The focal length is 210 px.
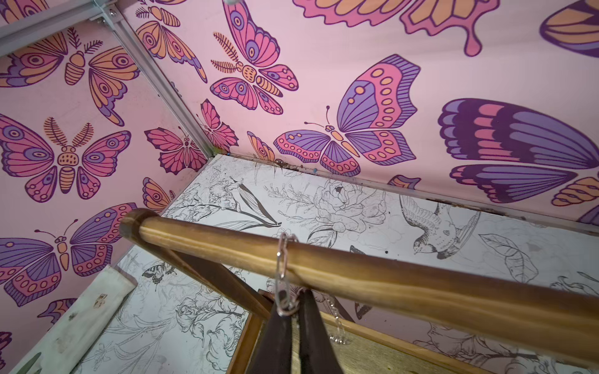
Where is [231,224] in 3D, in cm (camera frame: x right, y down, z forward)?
(-13.7, 8.4, 45.8)

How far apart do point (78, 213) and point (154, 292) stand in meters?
0.269

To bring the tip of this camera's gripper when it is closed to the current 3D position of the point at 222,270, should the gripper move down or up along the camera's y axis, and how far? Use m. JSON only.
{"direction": "down", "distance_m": 0.031}

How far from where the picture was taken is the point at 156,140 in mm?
589

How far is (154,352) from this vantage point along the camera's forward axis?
13.34 inches

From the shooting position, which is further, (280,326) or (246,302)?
(246,302)

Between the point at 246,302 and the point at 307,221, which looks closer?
the point at 246,302

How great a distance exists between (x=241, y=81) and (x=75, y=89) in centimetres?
35.5

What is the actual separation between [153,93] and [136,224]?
560 mm

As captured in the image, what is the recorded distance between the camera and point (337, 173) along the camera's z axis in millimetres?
475

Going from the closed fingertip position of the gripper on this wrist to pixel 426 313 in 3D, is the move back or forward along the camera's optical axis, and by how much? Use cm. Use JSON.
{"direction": "back", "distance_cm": 3.3}

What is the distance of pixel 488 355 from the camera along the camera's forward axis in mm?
226

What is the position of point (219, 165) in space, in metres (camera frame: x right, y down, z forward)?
(-0.220, -0.050, 0.620)

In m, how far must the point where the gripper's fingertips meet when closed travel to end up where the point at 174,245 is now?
0.080

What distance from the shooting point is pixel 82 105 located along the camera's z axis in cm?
45.7

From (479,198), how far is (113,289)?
2.331ft

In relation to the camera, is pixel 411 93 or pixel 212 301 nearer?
pixel 411 93

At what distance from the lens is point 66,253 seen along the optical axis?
478mm

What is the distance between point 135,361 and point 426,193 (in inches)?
21.86

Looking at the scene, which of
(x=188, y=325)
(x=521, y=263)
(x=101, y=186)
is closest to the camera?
(x=521, y=263)

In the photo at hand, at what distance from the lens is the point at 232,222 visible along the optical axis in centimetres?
46.2

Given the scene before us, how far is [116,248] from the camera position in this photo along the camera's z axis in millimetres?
557

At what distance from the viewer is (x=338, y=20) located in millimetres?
270

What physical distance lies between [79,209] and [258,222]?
1.386ft

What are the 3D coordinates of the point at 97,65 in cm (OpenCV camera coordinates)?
(-43.6, -24.2, 46.5)

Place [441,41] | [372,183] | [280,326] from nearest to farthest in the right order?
[280,326]
[441,41]
[372,183]

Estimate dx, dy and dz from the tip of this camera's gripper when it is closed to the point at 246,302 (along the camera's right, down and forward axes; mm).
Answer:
(-58, 83, 157)
